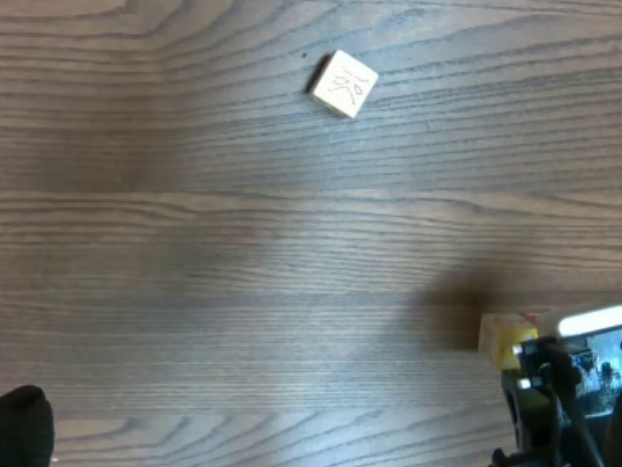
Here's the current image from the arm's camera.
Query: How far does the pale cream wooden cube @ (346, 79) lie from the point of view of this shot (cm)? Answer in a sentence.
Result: The camera sees the pale cream wooden cube @ (346, 79) at a depth of 31 cm.
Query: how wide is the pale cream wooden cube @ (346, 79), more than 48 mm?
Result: No
